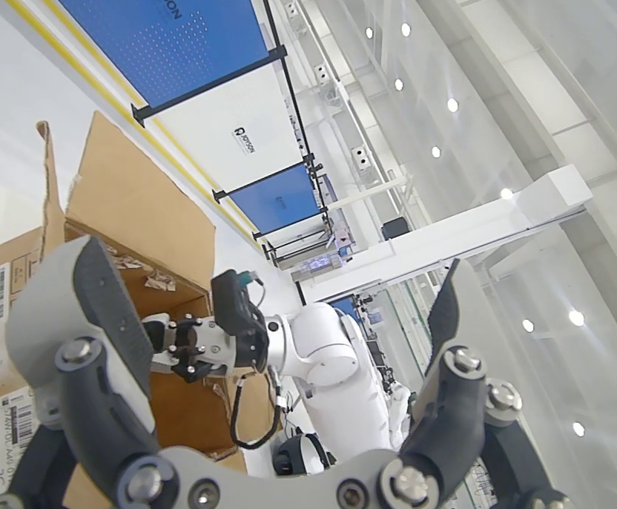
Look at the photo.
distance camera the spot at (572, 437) ~230.1 in.
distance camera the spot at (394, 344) ~270.0 in.
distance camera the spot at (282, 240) ~207.7 in.
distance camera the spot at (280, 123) ~117.8 in.
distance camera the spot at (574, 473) ~225.4 in.
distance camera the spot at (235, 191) ~146.7 in.
